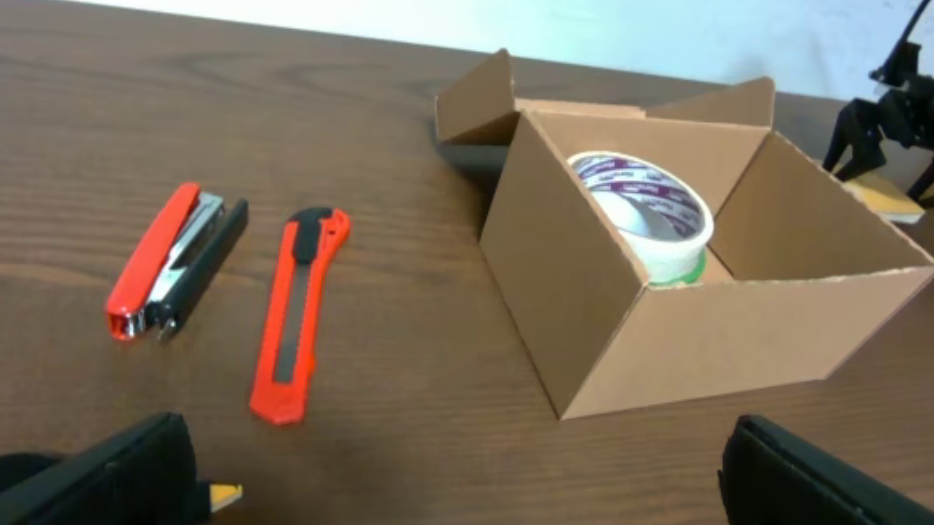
(1) To slide the roll away from the centre of the photo, which side of it should I push, left or right?
Solution: left
(2) If x-coordinates increased from the right edge toward the left edge, would the orange-red box cutter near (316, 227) have a higher x-coordinate than the roll?
Solution: yes
(3) For a person standing where the camera is and facing the same way, which hand, right or left, is nearer to the orange-red box cutter?
Solution: left
